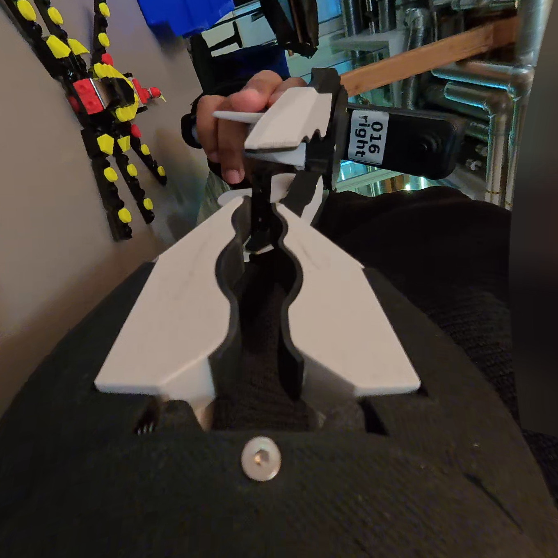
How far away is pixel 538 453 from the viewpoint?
7.55 inches

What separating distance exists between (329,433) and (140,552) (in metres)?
0.030

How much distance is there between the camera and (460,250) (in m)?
0.300

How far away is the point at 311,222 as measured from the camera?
205 mm

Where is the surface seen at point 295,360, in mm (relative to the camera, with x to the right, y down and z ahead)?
(3, 17, 74)

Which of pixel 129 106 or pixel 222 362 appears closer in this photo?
pixel 222 362

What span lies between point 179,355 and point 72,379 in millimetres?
21

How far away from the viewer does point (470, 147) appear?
332.7 centimetres

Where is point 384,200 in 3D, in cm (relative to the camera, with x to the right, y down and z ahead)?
(12.9, -9.9, 40.2)

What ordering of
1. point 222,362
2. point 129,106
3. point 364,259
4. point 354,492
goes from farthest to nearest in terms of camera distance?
point 364,259
point 129,106
point 222,362
point 354,492

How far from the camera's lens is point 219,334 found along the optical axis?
0.250ft

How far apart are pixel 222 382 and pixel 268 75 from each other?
224 millimetres

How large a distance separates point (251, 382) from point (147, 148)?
182 millimetres

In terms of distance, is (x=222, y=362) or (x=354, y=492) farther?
(x=222, y=362)

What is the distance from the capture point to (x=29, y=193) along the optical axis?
124 mm

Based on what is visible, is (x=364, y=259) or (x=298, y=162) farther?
(x=364, y=259)

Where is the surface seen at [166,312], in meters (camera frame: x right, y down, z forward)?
(-0.027, 0.007, 0.080)

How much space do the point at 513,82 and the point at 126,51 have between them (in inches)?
110.68

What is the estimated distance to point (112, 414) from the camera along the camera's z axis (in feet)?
0.205

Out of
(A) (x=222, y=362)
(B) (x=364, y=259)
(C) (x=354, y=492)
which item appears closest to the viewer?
(C) (x=354, y=492)

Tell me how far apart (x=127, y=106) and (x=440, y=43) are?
3.195 metres

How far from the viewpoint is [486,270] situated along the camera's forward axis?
279 millimetres

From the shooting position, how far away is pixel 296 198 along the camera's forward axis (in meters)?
0.191
